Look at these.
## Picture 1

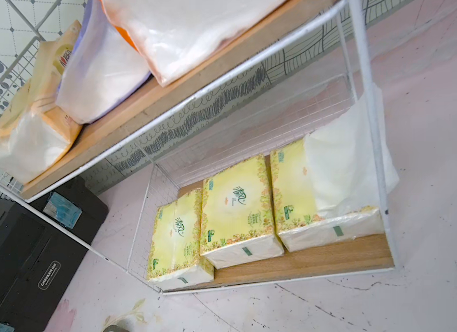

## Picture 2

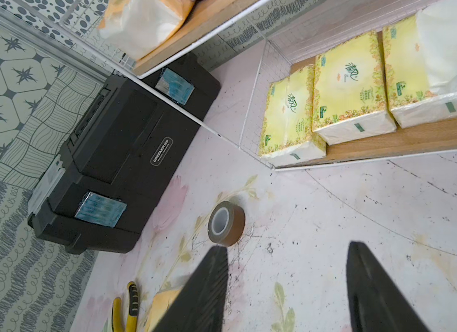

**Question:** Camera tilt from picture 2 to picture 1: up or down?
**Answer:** Up.

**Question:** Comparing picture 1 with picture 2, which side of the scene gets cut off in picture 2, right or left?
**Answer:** Right.

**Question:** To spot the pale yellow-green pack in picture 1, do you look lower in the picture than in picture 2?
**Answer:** Yes.

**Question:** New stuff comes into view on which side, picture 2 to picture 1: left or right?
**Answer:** Right.

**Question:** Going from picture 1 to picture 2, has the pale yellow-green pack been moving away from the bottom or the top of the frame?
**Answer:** The bottom.

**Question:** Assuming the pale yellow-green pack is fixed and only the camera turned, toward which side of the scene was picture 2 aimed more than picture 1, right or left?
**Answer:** Left.

